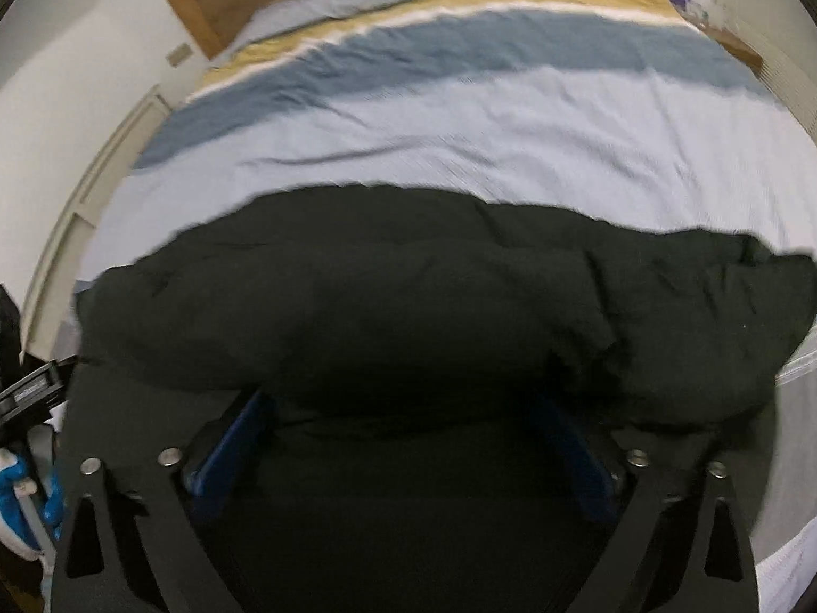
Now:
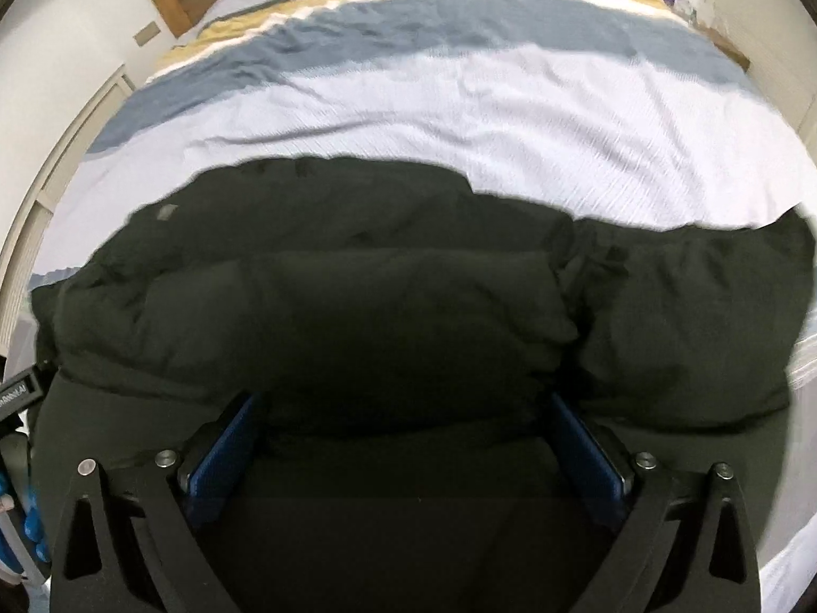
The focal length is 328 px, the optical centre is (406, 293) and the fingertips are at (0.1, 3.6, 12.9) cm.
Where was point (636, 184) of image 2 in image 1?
[642, 194]
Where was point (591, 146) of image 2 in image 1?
[602, 161]
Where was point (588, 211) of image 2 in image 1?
[600, 217]
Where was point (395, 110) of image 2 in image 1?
[428, 134]
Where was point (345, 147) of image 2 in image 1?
[386, 168]
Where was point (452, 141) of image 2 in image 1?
[480, 162]
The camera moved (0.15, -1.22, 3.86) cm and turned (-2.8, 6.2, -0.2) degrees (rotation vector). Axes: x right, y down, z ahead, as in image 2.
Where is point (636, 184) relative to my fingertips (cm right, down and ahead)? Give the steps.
Same point in image 1: (642, 194)
Lens distortion: too large to triangulate
Depth by eye ≈ 19.8 cm
Right of the camera ≈ 17.9 cm
Down from the camera ≈ -8.5 cm
From the fingertips = (right, down, depth) - fingertips = (17.9, -8.5, 19.8) - (0.1, 3.6, 12.9) = (17.8, -12.1, 6.9) cm
Would closing now pinch that exact spot? no
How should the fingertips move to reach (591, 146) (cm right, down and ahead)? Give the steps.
Same point in image 1: (602, 161)
Lens distortion: too large to triangulate
Depth by eye ≈ 21.9 cm
Right of the camera ≈ 15.3 cm
Down from the camera ≈ -12.2 cm
From the fingertips = (right, down, depth) - fingertips = (15.3, -12.2, 21.9) - (0.1, 3.6, 12.9) = (15.2, -15.8, 9.0) cm
Would closing now pinch that exact spot? no
